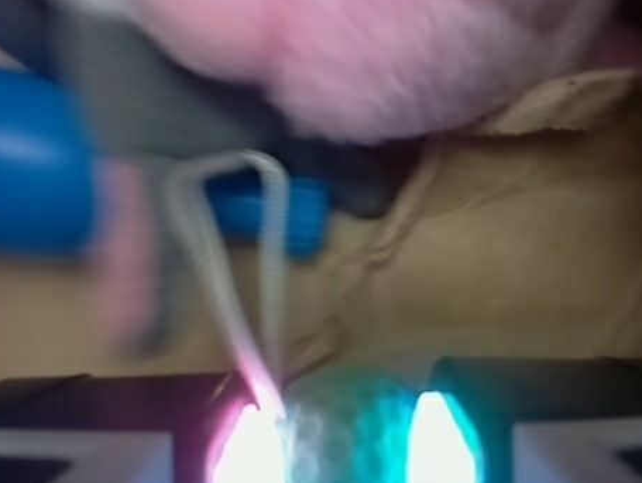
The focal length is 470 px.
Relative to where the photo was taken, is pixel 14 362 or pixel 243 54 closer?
pixel 243 54

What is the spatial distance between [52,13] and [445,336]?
99 mm

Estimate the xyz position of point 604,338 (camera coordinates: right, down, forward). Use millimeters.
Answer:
(65, 22, 103)

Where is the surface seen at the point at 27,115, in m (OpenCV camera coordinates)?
(-0.050, -0.021, 0.076)

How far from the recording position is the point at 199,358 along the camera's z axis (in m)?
0.114

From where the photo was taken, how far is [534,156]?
10.2 centimetres

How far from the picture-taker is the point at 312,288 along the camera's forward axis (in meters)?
0.109

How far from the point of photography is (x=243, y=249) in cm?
11.1

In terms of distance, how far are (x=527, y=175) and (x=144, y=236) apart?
3.25 inches

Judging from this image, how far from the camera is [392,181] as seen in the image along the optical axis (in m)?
0.101

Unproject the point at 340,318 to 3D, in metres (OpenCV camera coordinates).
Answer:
(0.005, 0.018, 0.110)

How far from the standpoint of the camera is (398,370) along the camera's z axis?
109 millimetres

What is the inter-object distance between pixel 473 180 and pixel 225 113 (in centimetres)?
5.9

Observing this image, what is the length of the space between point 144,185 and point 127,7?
25 mm

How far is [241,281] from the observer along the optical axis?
0.368 ft

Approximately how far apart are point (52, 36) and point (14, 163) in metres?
0.022

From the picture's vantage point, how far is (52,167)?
0.253 feet

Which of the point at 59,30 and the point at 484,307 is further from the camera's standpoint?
the point at 484,307

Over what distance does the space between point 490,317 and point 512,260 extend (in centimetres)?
1.4

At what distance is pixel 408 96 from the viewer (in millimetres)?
63

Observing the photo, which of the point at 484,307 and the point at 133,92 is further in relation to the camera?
the point at 484,307
